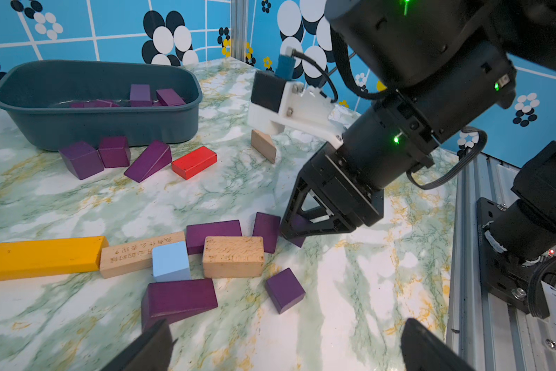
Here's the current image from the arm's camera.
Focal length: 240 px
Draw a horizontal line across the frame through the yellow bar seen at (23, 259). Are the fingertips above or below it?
In the frame, the fingertips are below the yellow bar seen at (23, 259).

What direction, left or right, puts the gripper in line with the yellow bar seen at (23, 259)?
For the yellow bar seen at (23, 259), it's left.

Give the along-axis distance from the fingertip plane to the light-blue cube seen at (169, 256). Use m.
0.113 metres in the pointing direction.

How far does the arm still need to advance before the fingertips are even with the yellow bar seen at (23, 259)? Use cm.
Approx. 10.2 centimetres.

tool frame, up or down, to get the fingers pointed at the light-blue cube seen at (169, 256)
Move down.

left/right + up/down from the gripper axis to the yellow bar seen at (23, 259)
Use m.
Go 0.231 metres to the left and 0.054 metres down.

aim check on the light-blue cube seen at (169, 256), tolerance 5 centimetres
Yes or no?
No

